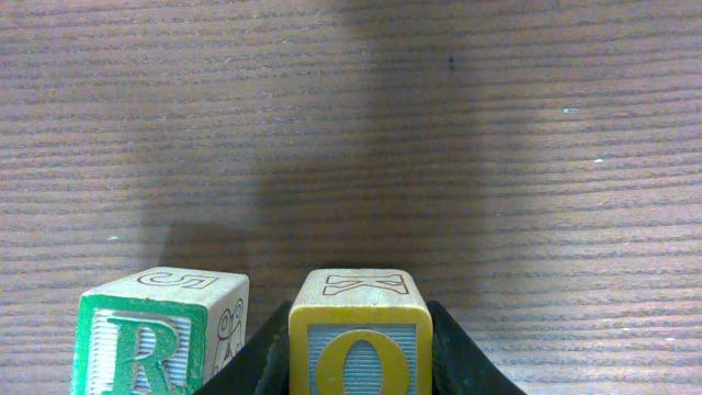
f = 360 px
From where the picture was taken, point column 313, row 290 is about 3 in away.
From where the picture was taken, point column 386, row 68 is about 4 in away.
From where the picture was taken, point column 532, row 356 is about 4 in away.
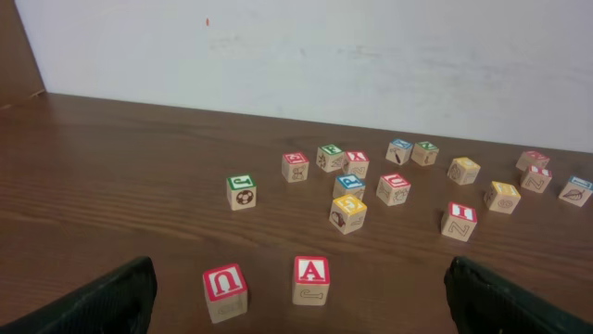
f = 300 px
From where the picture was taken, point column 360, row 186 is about 15 in away.
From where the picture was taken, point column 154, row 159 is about 18 in away.
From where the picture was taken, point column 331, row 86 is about 23 in away.
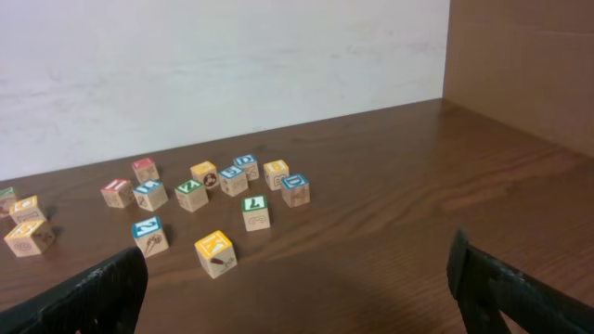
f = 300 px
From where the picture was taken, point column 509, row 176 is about 16 in away.
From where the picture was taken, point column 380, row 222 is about 14 in away.
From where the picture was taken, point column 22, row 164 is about 21 in away.
